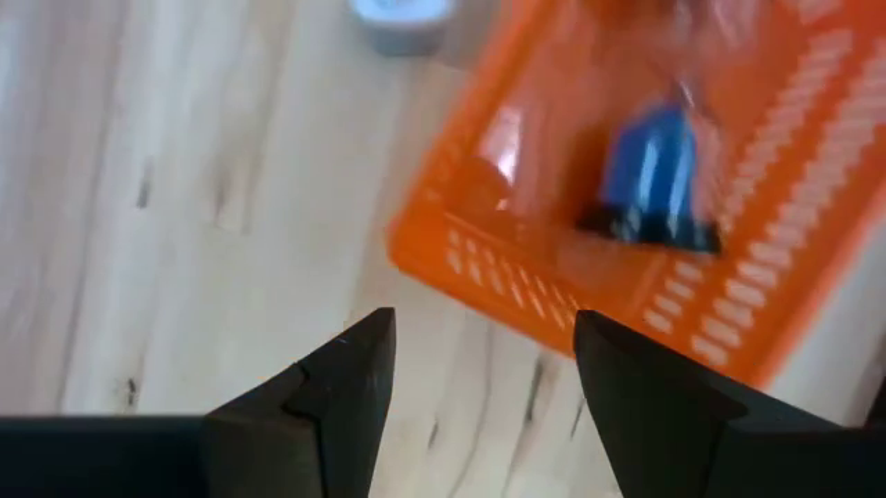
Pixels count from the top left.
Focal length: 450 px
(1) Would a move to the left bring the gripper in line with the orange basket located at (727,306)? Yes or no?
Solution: no
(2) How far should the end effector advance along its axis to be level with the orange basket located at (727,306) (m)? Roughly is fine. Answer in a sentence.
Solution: The forward offset of the orange basket located at (727,306) from the gripper's fingertips along the gripper's axis is 0.03 m.
